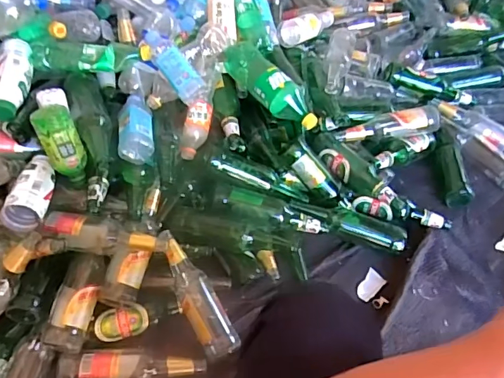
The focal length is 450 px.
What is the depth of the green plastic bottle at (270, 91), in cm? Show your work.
Edges: (226, 49), (316, 125)
Actual size ≈ 25.5 cm
Size in the image = √((316 − 226)² + (125 − 49)²) = 118 px
Depth = focal length × actual size / size in the image = 450 × 25.5 / 118 = 97.2 cm
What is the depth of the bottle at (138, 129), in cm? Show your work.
Edges: (136, 93), (136, 164)
Actual size ≈ 14.2 cm
Size in the image = 164 − 93 = 71 px
Depth = focal length × actual size / size in the image = 450 × 14.2 / 71 = 90.0 cm
